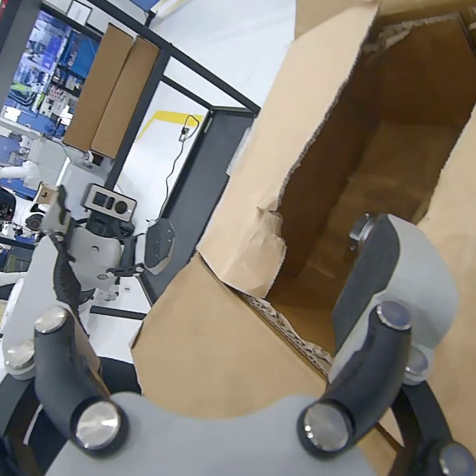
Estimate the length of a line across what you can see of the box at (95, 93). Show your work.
Real span ≈ 29.2 cm
Opposite edges: (74, 146), (121, 30)
Apparent span = sqrt((121 - 74)^2 + (146 - 30)^2) = 125 px
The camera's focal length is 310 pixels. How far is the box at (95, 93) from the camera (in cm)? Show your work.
Depth = focal length * real span / apparent span = 310 * 29.2 / 125 = 72.4 cm
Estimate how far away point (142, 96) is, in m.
0.732
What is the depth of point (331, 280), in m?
0.366
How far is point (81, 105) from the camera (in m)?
0.710
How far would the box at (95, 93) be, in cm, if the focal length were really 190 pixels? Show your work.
Depth = focal length * real span / apparent span = 190 * 29.2 / 125 = 44.4 cm
